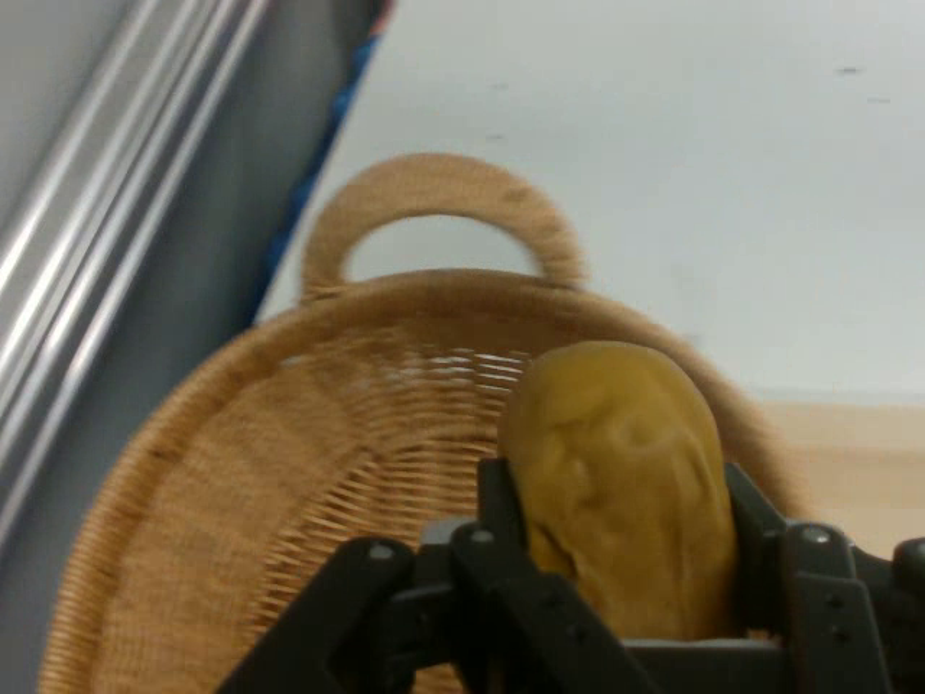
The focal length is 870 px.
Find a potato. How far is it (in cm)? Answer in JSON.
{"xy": [622, 483], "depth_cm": 15.1}
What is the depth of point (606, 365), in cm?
16.7
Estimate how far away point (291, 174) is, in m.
0.834
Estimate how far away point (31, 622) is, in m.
0.607
